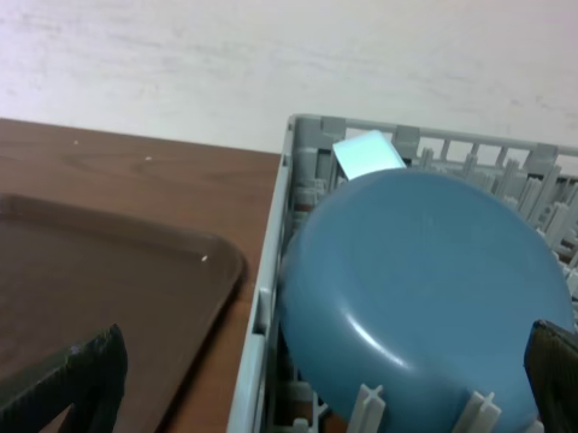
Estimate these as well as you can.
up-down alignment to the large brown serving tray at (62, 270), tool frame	Down by 11.1cm
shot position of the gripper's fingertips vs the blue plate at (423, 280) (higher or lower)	Lower
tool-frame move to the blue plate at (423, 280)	Right by 5.3cm / down by 5.3cm / forward by 11.1cm
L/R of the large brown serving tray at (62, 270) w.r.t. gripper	Left
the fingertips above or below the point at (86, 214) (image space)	Below
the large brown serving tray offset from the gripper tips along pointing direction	21.0cm
